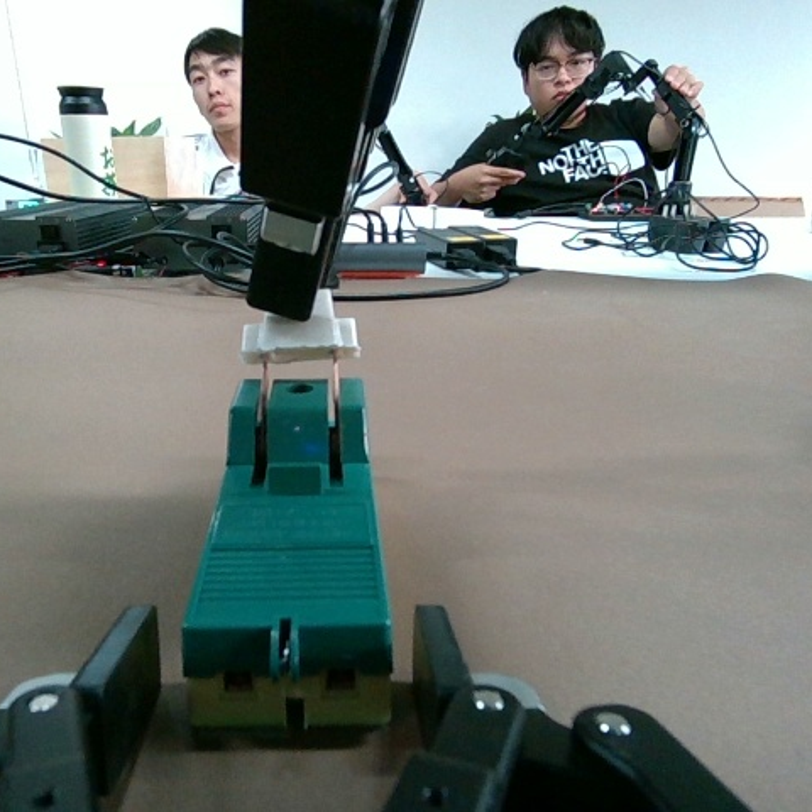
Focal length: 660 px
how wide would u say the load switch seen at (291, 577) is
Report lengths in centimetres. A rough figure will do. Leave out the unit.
4
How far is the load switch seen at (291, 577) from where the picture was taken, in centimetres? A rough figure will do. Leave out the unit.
15
